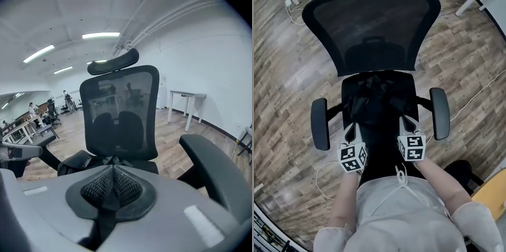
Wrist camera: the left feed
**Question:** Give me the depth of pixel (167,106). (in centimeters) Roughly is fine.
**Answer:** 273 centimeters

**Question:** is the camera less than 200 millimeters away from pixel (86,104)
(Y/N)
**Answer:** N

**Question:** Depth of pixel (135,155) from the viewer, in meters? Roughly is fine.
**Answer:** 0.44 meters

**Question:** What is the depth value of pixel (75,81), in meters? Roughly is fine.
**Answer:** 3.85 meters

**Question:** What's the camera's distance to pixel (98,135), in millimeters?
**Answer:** 452 millimeters

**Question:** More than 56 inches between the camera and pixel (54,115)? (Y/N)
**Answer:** Y

